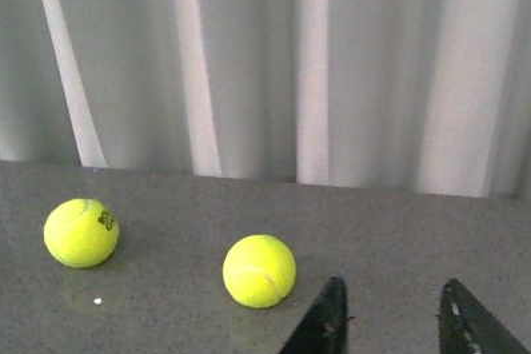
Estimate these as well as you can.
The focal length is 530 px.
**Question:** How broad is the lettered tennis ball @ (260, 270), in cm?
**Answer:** Approximately 6.6 centimeters.

